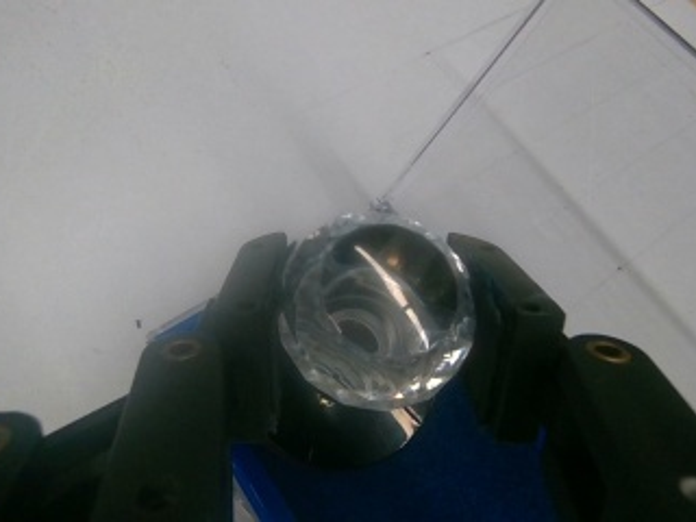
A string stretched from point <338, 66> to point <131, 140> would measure 9.0 centimeters.
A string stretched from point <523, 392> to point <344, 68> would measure 16.2 centimeters.
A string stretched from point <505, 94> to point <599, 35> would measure 7.0 centimeters.
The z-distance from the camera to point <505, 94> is 21.0 centimeters.
